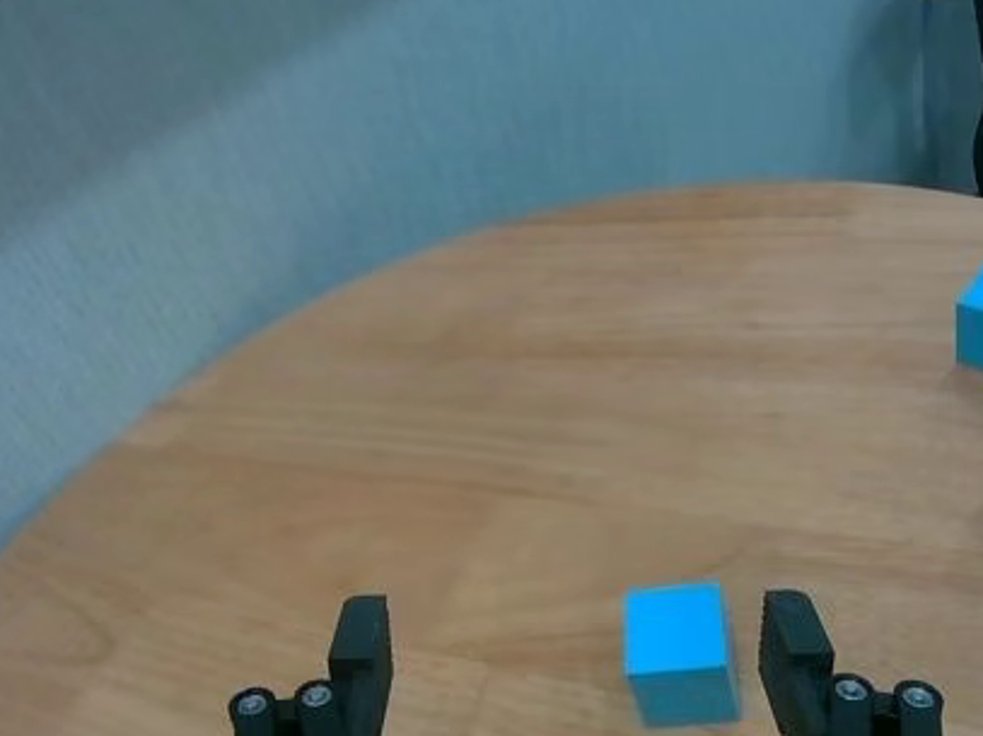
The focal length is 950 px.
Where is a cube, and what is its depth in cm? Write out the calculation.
Position in the image: (679, 659)
Opposite edges: (673, 588), (686, 722)
Apparent span = sqrt((686 - 673)**2 + (722 - 588)**2) = 135 px
Actual span ~ 4.0 cm
Distance = focal length * actual span / apparent span = 950 * 4.0 / 135 = 28.1 cm
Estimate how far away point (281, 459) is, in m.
0.45
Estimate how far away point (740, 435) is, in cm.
37.8
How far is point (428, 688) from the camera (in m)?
0.33
